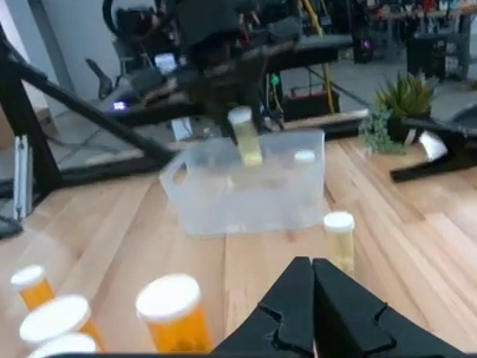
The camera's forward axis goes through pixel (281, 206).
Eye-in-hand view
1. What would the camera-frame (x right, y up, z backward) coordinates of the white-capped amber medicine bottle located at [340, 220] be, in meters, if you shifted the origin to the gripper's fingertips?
(0.045, 0.006, -0.234)
